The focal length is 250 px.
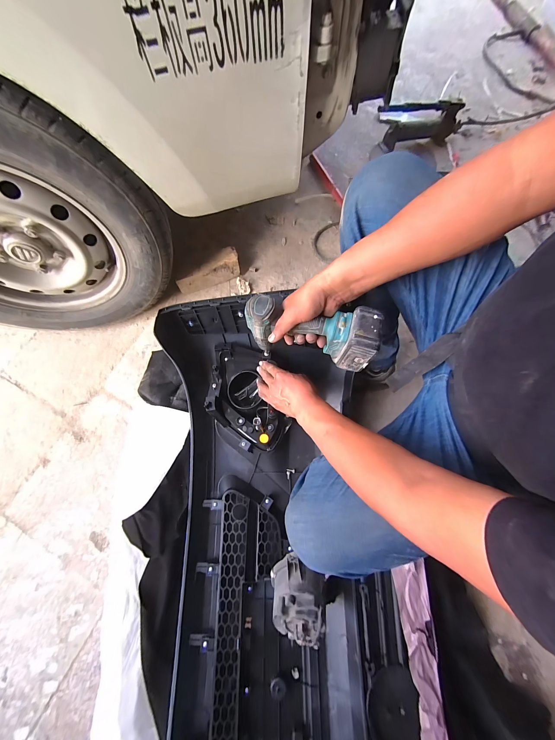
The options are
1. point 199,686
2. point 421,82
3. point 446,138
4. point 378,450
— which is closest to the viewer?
point 378,450

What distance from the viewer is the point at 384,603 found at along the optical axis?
0.540 m

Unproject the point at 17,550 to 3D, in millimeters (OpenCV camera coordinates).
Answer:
(-693, 481, 653)

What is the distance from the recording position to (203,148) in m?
0.446

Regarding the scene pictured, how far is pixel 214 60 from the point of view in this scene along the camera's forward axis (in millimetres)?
350

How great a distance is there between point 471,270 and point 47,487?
112.0 cm

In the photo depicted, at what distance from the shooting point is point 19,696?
567 mm

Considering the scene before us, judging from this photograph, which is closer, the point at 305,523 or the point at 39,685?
the point at 305,523

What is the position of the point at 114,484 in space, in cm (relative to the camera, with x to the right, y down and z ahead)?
(-46.3, 32.4, 69.6)

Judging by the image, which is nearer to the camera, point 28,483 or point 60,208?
point 60,208

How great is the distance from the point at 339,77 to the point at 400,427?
24.44 inches

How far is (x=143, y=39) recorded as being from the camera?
12.53 inches

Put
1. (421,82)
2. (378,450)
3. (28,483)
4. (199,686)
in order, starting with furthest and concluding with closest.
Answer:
(421,82) > (28,483) > (199,686) > (378,450)

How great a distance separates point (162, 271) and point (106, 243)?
13.5 centimetres

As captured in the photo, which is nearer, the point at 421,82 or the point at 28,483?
the point at 28,483

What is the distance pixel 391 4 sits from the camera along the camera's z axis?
0.551 meters

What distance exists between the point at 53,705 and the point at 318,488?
0.830 m

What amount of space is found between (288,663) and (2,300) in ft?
3.769

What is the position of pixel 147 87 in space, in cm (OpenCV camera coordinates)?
(-18.9, -41.1, 35.6)

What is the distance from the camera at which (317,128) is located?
19.27 inches

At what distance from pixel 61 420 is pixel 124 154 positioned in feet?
2.444

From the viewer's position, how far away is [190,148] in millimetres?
439

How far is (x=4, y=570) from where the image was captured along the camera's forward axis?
2.108 ft
